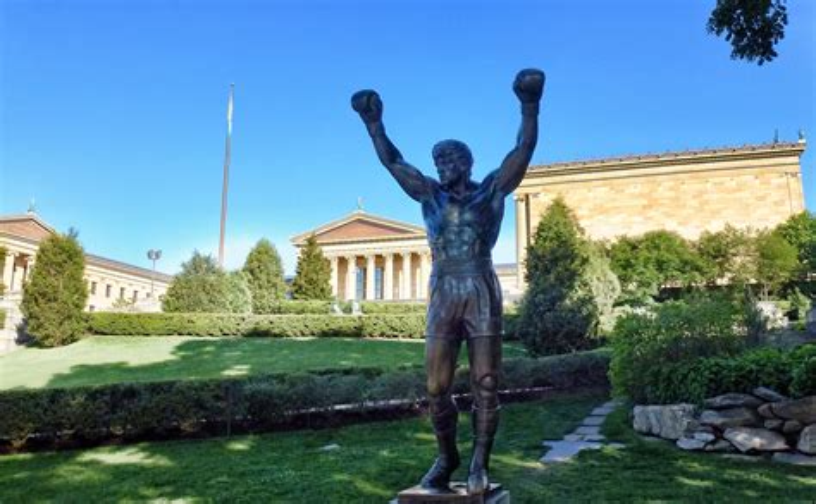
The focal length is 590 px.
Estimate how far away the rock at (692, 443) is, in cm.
750.4
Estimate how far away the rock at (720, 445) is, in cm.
734.4
